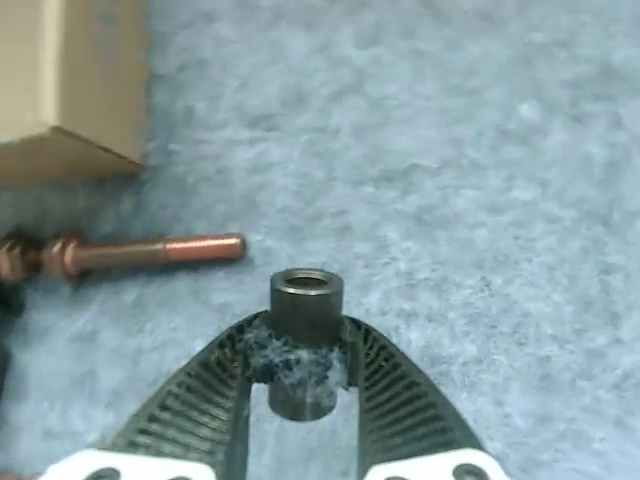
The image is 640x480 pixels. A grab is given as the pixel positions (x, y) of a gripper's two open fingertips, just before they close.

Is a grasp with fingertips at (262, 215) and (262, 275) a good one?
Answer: No

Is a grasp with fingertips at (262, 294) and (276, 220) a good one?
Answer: No

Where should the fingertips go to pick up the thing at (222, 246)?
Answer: [[114, 291], [115, 220]]

